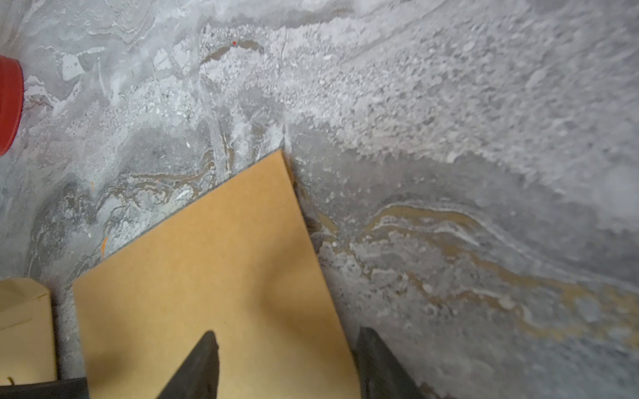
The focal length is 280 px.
the spot at 521,365/the spot at 179,129 farther from lens: the spot at 179,129
the spot at 447,262/the spot at 223,280 farther from lens: the spot at 223,280
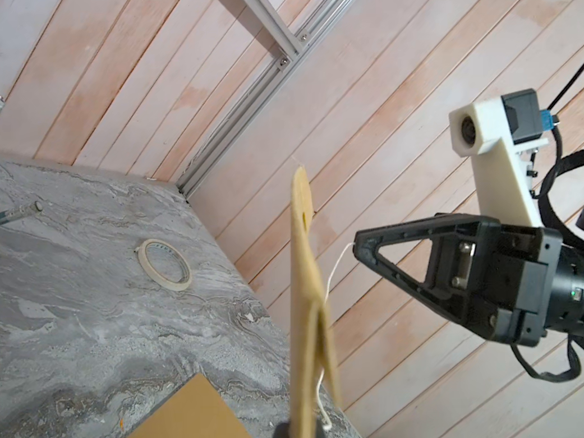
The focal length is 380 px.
the spot at 1,322/the spot at 164,224 farther from lens: the spot at 164,224
the spot at 68,297/the spot at 112,204 farther from lens: the spot at 112,204
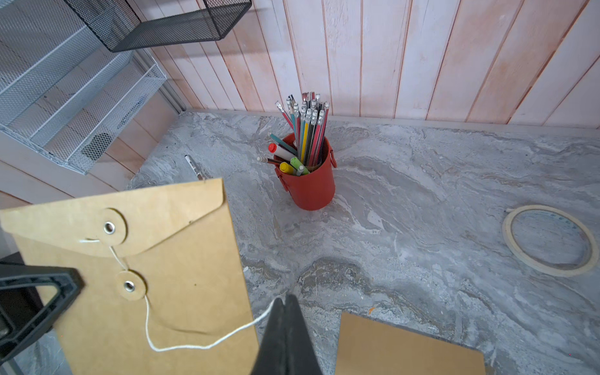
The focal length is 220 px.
the spot at 187,282/the spot at 310,316 farther from lens: the spot at 310,316
the spot at 514,181/the spot at 285,30 farther from lens: the spot at 285,30
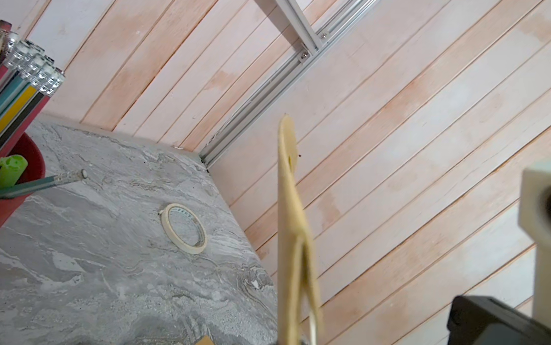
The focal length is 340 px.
the spot at 113,40/the spot at 357,339 farther from lens: the spot at 357,339
the spot at 80,290/the spot at 412,18 farther from lens: the spot at 412,18
